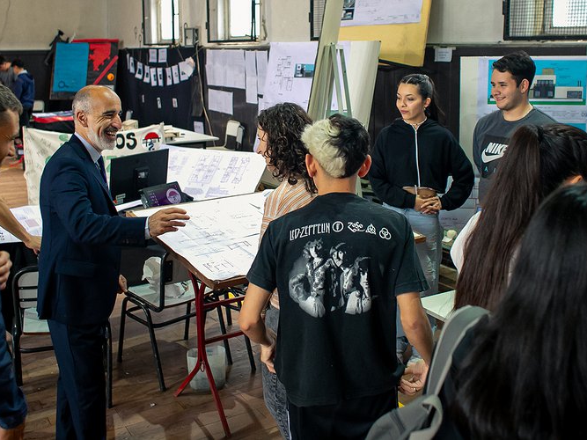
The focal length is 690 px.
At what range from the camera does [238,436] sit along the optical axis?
3254 mm

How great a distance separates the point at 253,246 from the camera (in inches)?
129

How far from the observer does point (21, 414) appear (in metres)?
1.83

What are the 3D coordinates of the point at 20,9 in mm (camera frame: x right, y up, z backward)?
(-5191, 4013, -13323)

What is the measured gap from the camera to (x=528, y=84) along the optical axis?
377cm

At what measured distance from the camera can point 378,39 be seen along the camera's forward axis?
5713 mm

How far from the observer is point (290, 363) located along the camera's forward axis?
1.90m

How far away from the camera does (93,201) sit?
8.72 feet

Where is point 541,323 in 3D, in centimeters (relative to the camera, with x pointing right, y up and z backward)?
(36, -15, -100)

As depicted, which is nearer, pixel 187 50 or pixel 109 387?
pixel 109 387

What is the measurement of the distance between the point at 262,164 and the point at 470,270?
129 inches

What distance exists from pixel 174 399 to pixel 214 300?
0.58 m

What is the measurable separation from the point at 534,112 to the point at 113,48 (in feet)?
34.5

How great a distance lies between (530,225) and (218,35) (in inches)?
358

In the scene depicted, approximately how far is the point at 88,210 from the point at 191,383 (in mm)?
1499

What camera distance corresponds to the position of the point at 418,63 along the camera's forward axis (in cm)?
543

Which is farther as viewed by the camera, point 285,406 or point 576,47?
point 576,47

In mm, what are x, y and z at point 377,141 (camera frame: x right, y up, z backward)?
(495, 462, -4057)

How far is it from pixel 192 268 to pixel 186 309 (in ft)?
6.12

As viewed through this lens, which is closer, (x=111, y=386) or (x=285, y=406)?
(x=285, y=406)

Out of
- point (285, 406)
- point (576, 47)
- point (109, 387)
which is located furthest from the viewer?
point (576, 47)

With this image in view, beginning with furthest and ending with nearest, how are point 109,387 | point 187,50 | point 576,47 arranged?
point 187,50 > point 576,47 > point 109,387

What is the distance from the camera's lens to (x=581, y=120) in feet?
14.0
